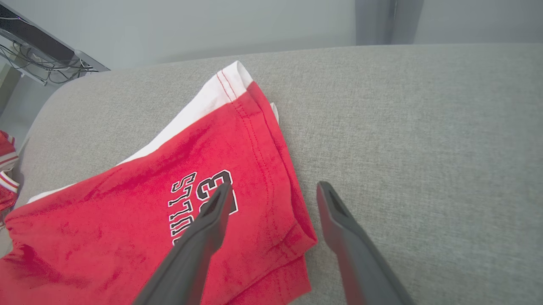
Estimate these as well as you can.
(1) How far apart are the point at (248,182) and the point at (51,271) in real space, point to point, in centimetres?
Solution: Just about 18.5 centimetres.
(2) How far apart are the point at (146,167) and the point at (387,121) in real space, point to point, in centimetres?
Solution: Just about 19.3 centimetres.
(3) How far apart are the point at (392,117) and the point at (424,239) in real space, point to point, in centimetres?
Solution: Just about 8.1 centimetres.
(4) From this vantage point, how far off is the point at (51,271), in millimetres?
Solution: Estimated at 165 millimetres.
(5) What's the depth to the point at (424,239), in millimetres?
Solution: 114 millimetres from the camera.
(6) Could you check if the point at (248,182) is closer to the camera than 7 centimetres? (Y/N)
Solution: N
